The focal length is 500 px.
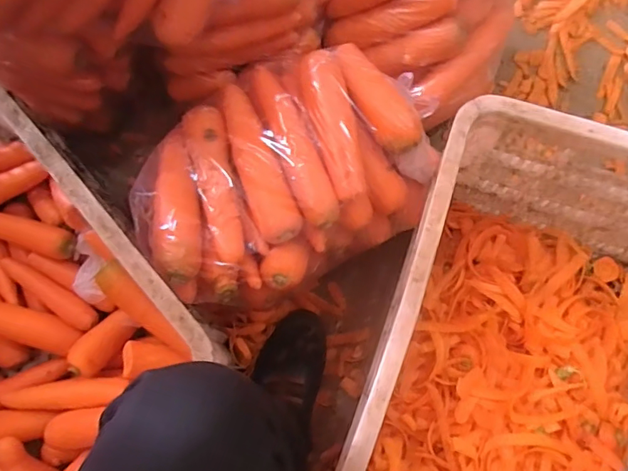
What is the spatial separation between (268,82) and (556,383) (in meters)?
0.517

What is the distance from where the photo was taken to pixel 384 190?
0.569 meters

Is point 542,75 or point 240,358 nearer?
point 240,358

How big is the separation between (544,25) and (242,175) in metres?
0.610

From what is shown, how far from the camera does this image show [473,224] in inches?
28.03

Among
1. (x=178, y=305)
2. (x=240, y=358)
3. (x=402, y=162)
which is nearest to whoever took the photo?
(x=178, y=305)

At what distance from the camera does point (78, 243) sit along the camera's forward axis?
651mm

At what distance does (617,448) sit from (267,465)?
1.731 feet

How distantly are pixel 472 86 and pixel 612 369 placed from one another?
420 mm

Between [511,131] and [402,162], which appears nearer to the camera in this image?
[511,131]

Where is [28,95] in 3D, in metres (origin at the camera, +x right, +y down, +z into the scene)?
(-0.376, -0.185, 0.658)

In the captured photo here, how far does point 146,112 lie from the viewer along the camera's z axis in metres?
0.792

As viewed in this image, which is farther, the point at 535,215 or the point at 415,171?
the point at 535,215

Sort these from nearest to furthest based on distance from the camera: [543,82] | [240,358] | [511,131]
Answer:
[511,131], [240,358], [543,82]

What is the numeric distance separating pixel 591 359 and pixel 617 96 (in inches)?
16.72

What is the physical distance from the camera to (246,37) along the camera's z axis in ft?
2.011

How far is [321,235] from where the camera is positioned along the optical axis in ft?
1.832

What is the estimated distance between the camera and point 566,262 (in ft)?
2.259

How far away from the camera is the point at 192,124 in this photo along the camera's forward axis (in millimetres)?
571

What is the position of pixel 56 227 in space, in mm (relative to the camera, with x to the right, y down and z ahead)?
(-342, -11, 662)

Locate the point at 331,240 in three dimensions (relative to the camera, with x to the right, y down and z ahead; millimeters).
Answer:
(20, 6, 567)

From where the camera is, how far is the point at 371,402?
1.413 feet

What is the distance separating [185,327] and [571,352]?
0.499m
